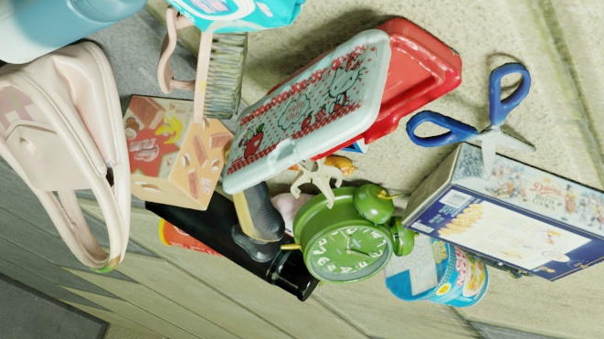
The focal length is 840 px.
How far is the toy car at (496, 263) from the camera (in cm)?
96.5
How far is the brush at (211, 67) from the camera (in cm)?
68.9
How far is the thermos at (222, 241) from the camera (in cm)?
108.8
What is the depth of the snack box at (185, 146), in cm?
90.1
